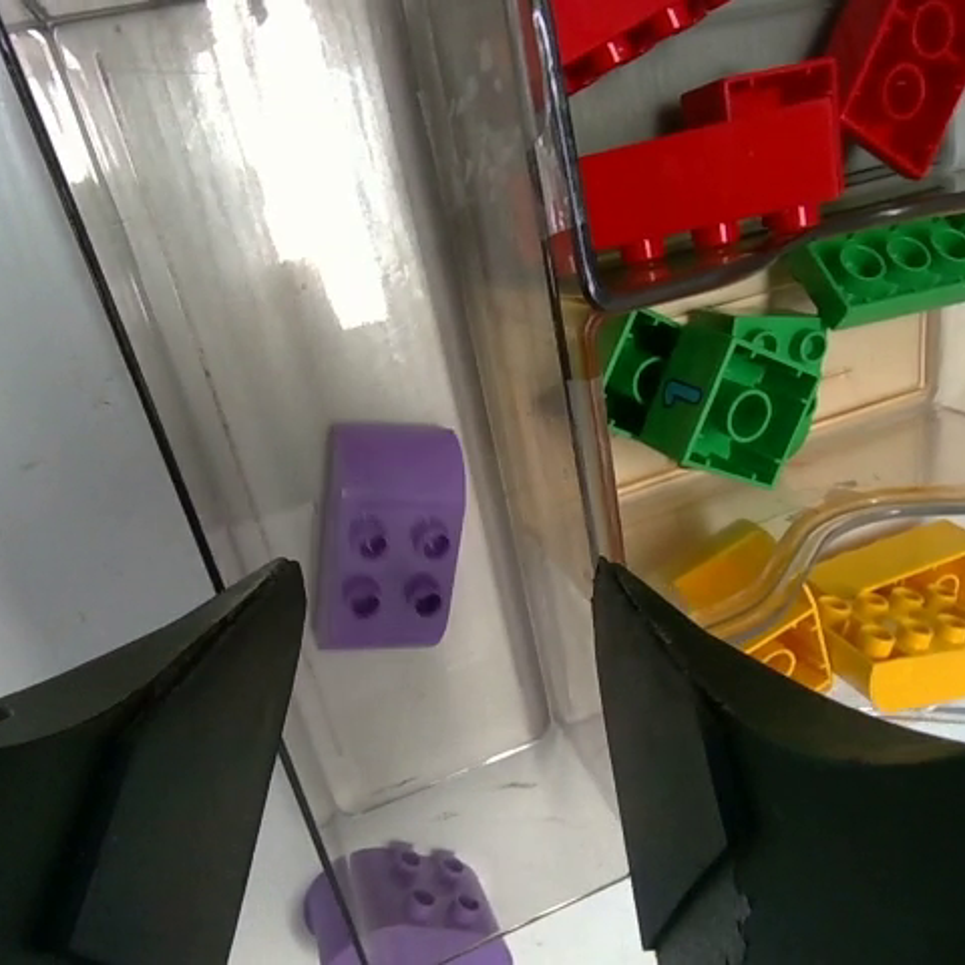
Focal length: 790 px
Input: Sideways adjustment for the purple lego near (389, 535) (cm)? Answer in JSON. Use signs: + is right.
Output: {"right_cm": -1.6}
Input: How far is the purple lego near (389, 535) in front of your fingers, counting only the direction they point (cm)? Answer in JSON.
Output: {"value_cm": 3.3}
